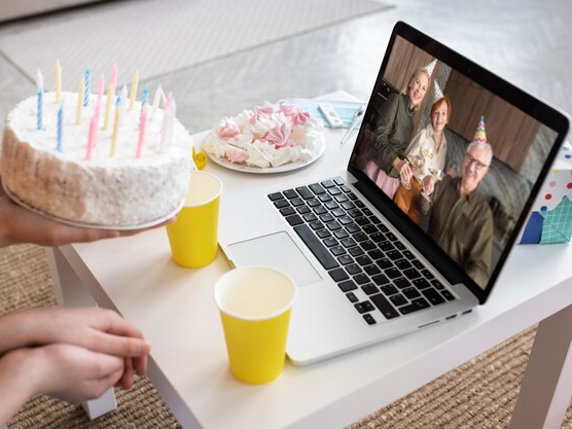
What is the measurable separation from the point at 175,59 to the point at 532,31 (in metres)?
1.60

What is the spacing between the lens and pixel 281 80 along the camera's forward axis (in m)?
2.51

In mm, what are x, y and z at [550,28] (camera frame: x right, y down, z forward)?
(1197, -842, 3042)

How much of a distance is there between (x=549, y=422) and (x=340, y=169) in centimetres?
53

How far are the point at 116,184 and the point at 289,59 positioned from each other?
208cm

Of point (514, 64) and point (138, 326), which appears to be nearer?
point (138, 326)

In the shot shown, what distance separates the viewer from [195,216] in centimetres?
80

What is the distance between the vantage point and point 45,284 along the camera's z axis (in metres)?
1.56

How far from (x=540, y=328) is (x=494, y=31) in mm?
2307

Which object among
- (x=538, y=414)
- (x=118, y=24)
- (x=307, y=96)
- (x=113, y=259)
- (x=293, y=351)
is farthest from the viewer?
(x=118, y=24)

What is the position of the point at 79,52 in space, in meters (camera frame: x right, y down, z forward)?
(-0.82, -0.65, 2.66)

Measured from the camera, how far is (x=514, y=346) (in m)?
1.42

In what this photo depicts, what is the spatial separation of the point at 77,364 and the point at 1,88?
2.01m

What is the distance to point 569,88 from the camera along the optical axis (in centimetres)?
250

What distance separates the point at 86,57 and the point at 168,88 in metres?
0.44

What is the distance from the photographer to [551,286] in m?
0.84

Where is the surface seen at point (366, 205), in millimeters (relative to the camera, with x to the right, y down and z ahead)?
(116, -13, 963)

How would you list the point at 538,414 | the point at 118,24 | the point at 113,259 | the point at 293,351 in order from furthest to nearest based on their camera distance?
the point at 118,24
the point at 538,414
the point at 113,259
the point at 293,351

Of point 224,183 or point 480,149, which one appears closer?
point 480,149

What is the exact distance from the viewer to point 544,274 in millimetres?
858

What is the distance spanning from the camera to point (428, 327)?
77 cm

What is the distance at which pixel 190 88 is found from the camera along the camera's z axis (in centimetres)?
244

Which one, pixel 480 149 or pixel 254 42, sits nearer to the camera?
pixel 480 149
